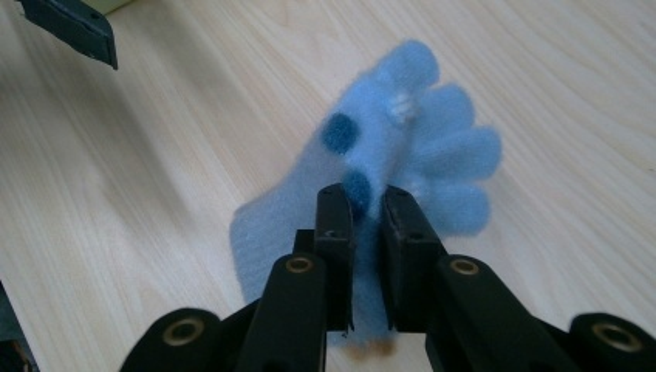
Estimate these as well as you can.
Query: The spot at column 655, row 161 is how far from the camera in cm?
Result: That's 19.5 cm.
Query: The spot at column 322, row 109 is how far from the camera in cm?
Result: That's 21.7 cm.
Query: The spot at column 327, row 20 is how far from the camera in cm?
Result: That's 23.3 cm.
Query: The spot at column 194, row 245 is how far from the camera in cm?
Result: That's 20.0 cm.
